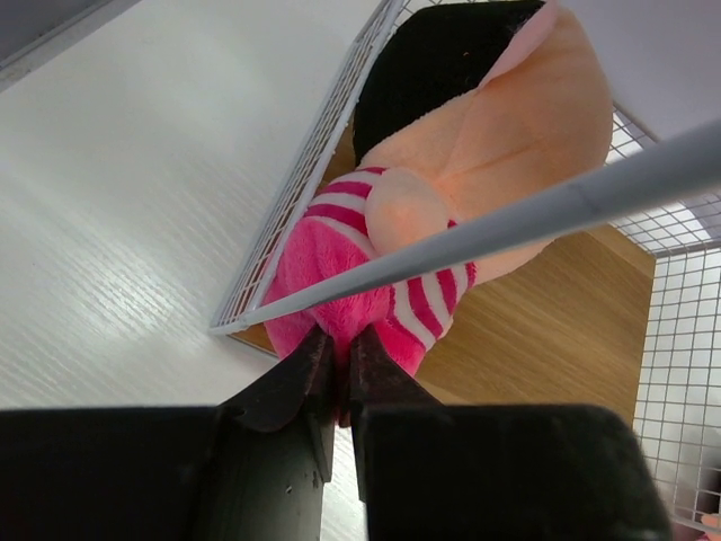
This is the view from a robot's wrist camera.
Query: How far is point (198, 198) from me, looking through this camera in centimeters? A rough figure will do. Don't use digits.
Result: Twenty-two centimetres.
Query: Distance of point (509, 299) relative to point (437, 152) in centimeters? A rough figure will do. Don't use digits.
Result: Seventeen centimetres.
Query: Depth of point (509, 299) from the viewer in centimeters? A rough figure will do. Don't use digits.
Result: Twenty-eight centimetres.
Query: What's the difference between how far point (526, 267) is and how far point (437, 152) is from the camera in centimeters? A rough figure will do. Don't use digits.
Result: Sixteen centimetres.
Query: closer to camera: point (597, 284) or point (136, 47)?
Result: Point (136, 47).
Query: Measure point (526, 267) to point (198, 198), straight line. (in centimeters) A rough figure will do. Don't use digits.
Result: Twenty-one centimetres.
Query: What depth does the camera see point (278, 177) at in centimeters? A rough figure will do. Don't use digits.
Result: Twenty-four centimetres.
